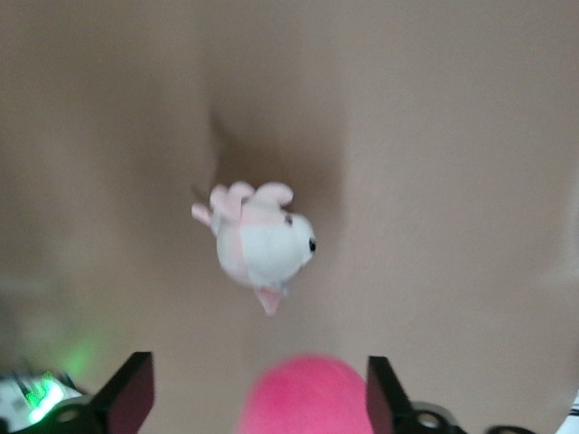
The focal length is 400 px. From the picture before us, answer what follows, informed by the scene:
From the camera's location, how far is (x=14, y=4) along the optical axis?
461 millimetres

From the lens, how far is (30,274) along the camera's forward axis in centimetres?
67.1

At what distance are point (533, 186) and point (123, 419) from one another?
1.775 feet

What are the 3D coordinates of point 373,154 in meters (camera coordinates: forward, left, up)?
(0.511, -0.106, 0.079)

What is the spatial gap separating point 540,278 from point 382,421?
0.556 m

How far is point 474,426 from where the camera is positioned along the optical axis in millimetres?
749

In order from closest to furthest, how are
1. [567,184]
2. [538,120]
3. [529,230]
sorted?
[538,120] < [567,184] < [529,230]

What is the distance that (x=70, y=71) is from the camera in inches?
19.40

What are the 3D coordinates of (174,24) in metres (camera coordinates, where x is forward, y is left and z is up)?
(0.457, 0.131, 0.219)

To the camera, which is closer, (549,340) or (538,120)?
(538,120)

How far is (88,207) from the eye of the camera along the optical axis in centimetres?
58.9

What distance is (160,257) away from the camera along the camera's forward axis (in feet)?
2.054

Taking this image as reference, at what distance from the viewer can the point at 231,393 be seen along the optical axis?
77.0cm

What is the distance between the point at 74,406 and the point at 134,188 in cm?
47.5

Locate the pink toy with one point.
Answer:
(297, 419)

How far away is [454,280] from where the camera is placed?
0.597 metres

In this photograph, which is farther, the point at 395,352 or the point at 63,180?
the point at 395,352

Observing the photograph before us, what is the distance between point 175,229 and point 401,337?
16.08 inches
